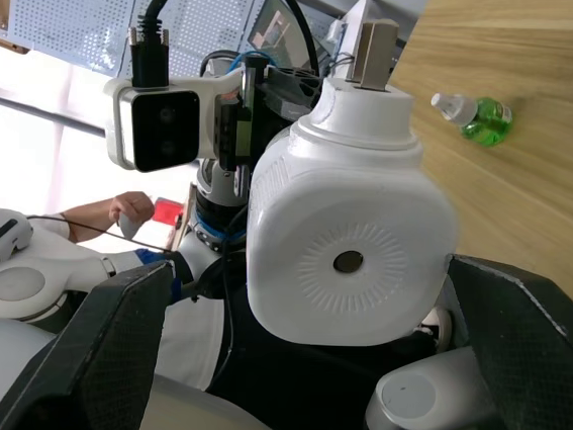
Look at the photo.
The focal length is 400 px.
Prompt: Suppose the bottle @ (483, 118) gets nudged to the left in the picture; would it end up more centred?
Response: yes

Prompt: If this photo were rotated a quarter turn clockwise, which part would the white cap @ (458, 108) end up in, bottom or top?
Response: bottom

